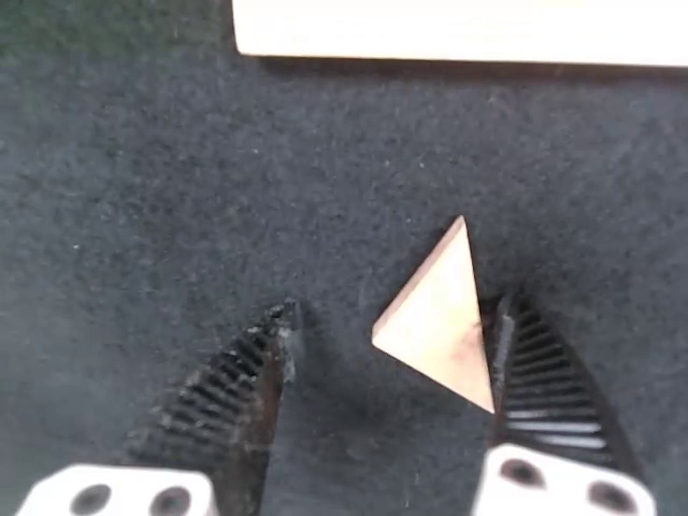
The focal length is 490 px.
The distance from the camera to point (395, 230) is 107 mm.
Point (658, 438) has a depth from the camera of 125 mm.
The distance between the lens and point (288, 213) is 108 mm.
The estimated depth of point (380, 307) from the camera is 117 mm.
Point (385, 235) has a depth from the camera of 108 mm.
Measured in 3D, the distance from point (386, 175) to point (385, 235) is 14 mm.
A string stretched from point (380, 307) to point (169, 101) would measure 65 mm.
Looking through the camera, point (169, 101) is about 99 mm away.
